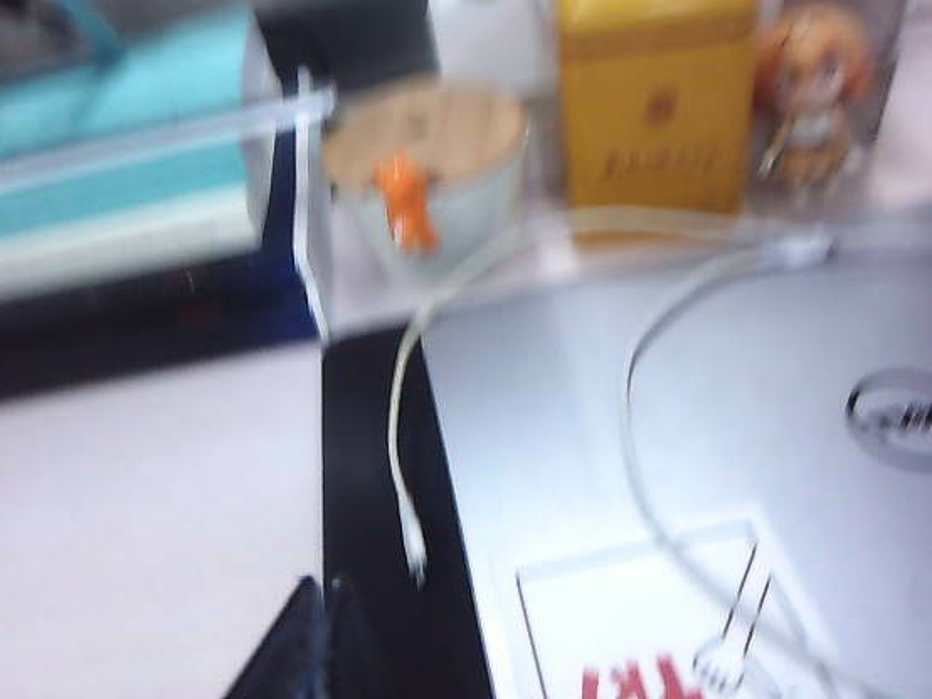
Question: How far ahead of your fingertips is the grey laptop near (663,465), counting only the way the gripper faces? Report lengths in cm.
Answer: 14.2 centimetres forward.

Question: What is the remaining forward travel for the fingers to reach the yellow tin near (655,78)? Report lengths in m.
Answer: 0.284 metres.

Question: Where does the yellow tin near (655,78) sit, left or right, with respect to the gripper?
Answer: Pretty sure it's right.

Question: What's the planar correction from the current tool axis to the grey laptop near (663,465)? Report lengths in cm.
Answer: The in-plane displacement from the gripper axis to the grey laptop near (663,465) amounts to 9.9 centimetres right and 11.5 centimetres down.

